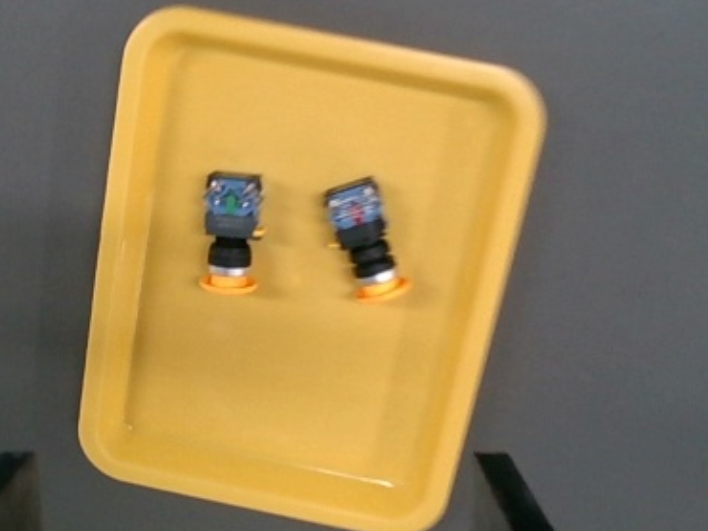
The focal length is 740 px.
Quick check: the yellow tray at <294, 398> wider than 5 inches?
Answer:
yes
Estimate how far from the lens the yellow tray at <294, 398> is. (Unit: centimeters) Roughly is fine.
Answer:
54
